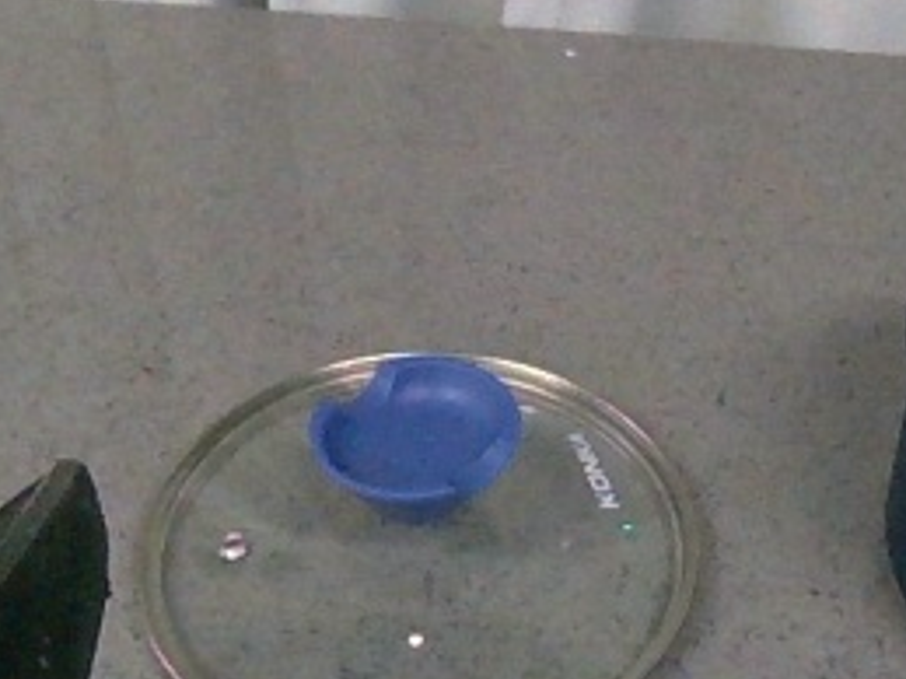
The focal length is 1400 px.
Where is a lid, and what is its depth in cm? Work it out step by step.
Pixel: (421, 565)
Edges: (145, 563), (697, 563)
Span in pixels = 697 - 145 = 552 px
Physical span ≈ 16.5 cm
Distance from the camera = focal length × physical span / span in pixels = 1400 × 16.5 / 552 = 41.8 cm
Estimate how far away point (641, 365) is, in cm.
50.5
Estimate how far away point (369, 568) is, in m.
0.42
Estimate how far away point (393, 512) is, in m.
0.38
